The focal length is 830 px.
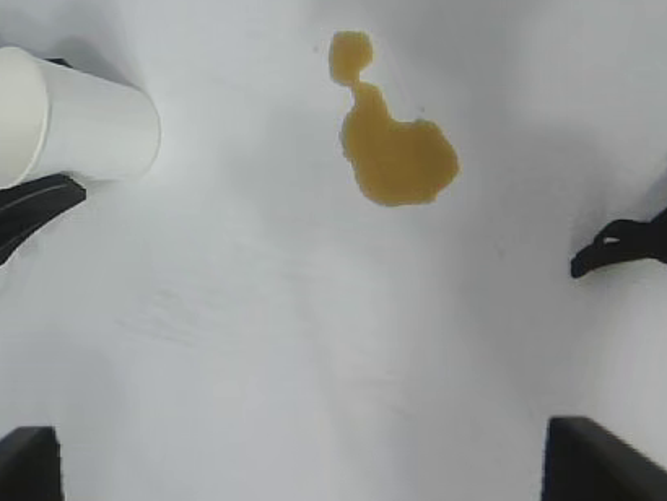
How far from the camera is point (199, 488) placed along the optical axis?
0.436m

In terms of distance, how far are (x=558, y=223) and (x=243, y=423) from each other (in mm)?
188

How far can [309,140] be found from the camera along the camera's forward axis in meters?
0.394

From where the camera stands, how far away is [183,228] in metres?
0.443

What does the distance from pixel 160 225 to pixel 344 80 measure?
13.7cm

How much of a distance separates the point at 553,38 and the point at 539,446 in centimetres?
15.8

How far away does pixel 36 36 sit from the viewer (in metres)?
0.512

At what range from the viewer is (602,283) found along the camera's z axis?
1.044 feet

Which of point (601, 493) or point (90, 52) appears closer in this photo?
point (601, 493)

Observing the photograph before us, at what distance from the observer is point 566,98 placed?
1.069 feet

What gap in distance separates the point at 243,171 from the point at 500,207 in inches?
5.43

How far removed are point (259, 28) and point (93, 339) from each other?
0.206 metres

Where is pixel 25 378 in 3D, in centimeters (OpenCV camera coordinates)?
(-19.7, 8.2, 52.3)

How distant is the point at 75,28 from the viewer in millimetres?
492

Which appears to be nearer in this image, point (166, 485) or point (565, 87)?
point (565, 87)

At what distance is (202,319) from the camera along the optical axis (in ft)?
1.425

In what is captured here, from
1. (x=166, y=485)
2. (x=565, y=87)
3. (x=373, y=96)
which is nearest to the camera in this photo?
(x=565, y=87)

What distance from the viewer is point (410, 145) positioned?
14.34 inches

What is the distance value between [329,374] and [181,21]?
8.01 inches

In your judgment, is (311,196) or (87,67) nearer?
(311,196)

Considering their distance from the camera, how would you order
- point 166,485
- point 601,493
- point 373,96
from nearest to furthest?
1. point 601,493
2. point 373,96
3. point 166,485

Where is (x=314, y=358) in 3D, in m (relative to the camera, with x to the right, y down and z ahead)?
(-0.009, 0.051, 0.393)

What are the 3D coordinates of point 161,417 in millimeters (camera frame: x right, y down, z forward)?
(-94, 92, 452)
